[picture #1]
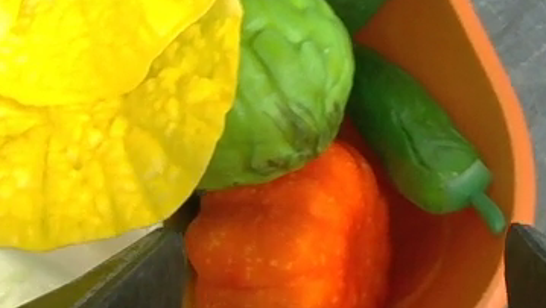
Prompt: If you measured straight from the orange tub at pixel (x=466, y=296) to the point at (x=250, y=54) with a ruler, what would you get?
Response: 10 centimetres

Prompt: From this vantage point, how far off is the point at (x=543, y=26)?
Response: 45 centimetres

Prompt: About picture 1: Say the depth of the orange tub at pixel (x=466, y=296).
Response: 20 centimetres

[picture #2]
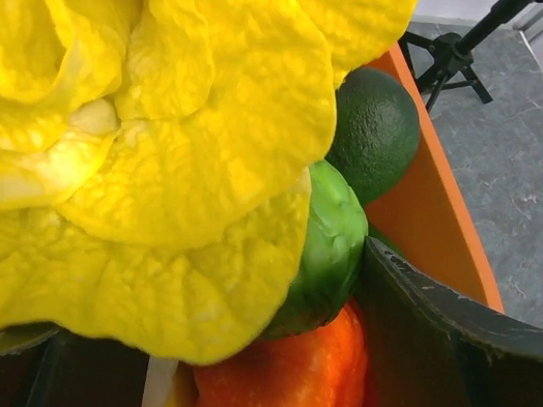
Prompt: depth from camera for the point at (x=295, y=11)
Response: 9 centimetres

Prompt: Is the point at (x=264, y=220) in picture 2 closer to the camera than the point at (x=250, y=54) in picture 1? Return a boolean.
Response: true

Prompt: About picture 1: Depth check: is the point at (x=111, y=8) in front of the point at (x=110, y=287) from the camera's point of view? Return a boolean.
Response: false

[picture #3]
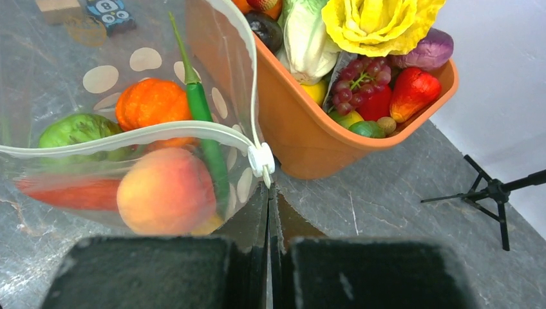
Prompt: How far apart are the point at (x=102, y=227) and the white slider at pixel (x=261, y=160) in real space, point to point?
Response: 28 centimetres

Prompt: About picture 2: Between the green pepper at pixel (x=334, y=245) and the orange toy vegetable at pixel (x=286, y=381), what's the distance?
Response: 6 centimetres

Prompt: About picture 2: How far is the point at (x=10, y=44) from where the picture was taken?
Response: 8 centimetres

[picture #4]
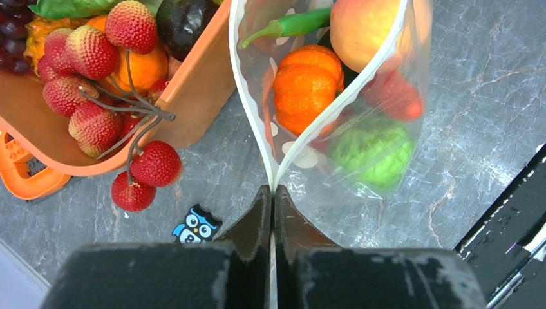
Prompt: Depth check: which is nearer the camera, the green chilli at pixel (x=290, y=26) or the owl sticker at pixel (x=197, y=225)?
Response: the green chilli

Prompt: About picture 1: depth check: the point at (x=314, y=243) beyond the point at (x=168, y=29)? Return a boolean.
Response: true

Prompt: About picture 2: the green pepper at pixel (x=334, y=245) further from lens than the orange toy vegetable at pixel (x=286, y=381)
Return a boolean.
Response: false

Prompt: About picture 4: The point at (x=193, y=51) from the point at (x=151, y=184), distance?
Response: 11 centimetres

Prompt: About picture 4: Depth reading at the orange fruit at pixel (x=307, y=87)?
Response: 23 centimetres

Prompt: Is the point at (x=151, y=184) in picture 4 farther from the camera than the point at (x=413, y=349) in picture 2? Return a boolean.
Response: true

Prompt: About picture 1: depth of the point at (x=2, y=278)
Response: 18 centimetres

